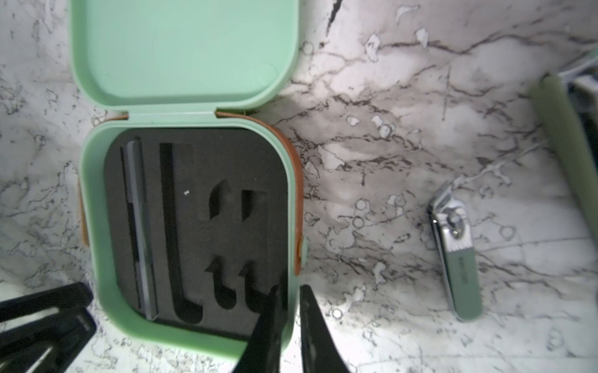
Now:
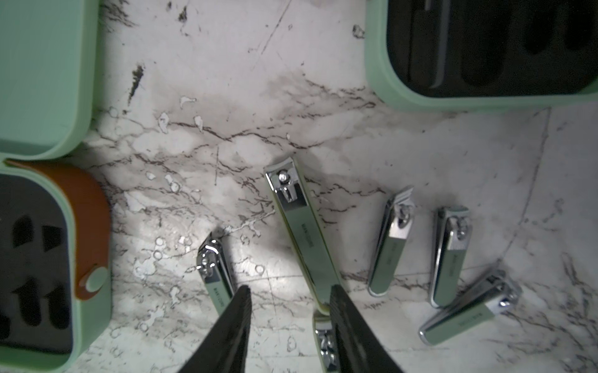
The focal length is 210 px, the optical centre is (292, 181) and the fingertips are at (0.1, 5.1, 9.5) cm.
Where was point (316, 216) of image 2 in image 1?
out of view
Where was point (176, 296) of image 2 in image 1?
[380, 273]
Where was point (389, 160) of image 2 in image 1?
out of view
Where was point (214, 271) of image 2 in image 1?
[466, 233]
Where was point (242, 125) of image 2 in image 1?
[489, 27]
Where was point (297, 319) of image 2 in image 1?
[567, 303]
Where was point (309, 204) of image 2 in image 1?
out of view
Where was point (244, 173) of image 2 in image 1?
[488, 97]
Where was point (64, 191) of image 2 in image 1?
[285, 143]
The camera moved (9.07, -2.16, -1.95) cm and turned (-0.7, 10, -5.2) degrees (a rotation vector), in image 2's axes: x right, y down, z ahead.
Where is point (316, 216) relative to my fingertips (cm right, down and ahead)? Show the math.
Same point in image 1: out of view, so can't triangulate
Depth ≈ 10.5 cm
Right of the camera = (x − centre x) × depth / focal length = (316 − 292) × 10.5 / 210 = 1.2 cm
Down from the camera = (y − centre y) × depth / focal length = (216 − 181) × 10.5 / 210 = 1.8 cm
From the fingertips = (right, down, depth) − fingertips = (1.2, 1.8, 10.5) − (0.1, 5.1, 9.5) = (1.1, -3.3, 1.0) cm
Between the fingers? no
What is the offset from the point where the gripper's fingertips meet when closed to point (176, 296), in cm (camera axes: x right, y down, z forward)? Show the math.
Same point in image 1: (380, 273)
Lens distortion: small
Corrected for the turn = (380, 273) rotated by (0.7, -10, 5.2) degrees = (331, 271)
Parallax in x = 331 − 176 = 155 px
Pixels from centre = 331 − 292 = 39 px
Depth = (focal length × move right − pixels from centre × move ahead) / parallax = (210 × 9.07 − 39 × (-1.95)) / 155 = (1904.7 − (-76.05)) / 155 = 1980.75 / 155 = 12.8 cm
Right of the camera ≈ -7.1 cm
Down from the camera ≈ 6.6 cm
From the fingertips = (right, down, depth) − fingertips = (-7.1, 6.6, 12.8) − (0.1, 5.1, 9.5) = (-7.2, 1.5, 3.3) cm
Between the fingers? no
